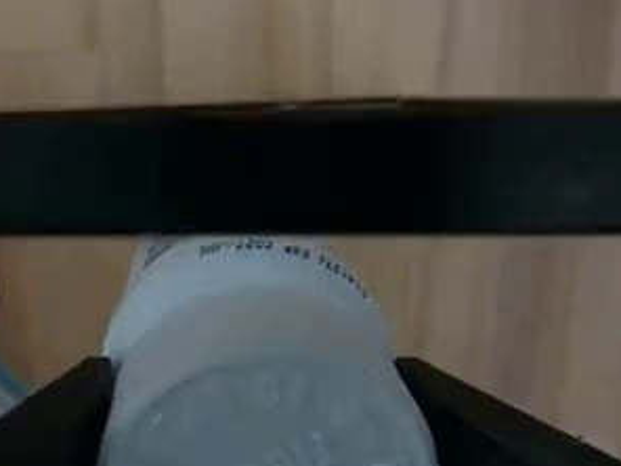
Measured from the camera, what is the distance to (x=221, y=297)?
0.091 meters

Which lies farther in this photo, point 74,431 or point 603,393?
point 603,393

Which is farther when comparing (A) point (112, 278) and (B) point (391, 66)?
(B) point (391, 66)

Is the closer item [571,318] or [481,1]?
[481,1]

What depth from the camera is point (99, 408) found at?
0.279 feet

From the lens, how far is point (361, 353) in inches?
3.34

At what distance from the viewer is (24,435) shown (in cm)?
7.0

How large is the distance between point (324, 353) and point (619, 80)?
0.633 ft

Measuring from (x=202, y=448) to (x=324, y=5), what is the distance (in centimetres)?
18.0

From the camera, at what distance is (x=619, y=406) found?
259 millimetres

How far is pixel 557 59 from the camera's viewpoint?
0.772 feet

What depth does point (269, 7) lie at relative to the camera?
22.8cm

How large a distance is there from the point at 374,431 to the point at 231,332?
21 mm

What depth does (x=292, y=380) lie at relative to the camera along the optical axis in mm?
80

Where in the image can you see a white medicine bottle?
[263,460]

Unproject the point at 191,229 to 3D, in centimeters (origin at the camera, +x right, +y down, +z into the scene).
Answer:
(-1.1, 0.0, 5.9)

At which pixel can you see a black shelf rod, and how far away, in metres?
[152,166], 0.058 metres

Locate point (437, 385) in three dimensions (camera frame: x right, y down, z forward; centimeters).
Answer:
(1.7, 2.1, 9.7)

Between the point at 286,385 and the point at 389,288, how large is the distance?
17.0 cm
